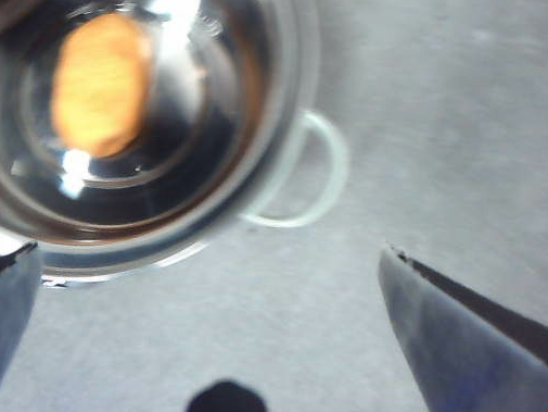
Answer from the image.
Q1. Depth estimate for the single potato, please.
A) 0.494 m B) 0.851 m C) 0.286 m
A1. C)

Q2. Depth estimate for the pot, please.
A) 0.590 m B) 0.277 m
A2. B)

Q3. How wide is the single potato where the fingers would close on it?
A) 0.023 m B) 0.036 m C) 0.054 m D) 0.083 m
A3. C)

